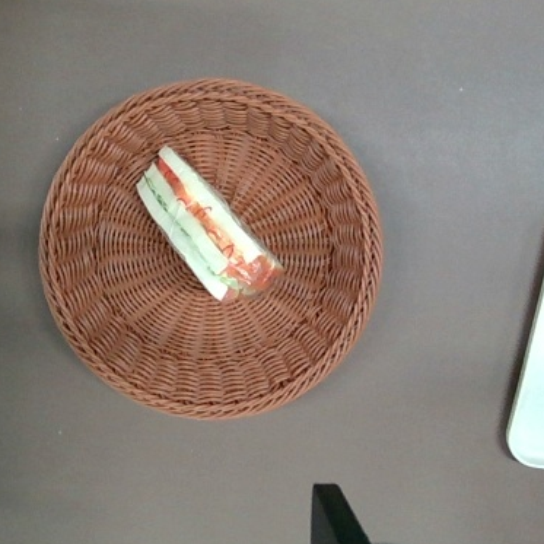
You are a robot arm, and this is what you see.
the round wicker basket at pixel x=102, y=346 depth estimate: 51.7cm
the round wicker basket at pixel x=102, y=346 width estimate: 29.3cm
